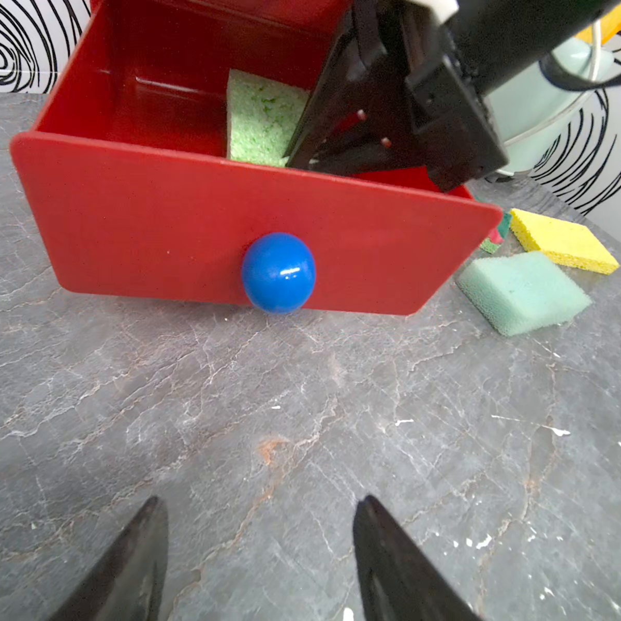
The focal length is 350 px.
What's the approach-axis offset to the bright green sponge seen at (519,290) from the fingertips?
0.236 m

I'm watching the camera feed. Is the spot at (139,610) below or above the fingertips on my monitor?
below

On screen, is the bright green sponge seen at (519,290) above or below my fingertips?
above

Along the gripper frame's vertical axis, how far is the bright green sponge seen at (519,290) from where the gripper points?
0.041 m down

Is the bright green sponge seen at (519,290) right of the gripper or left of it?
right

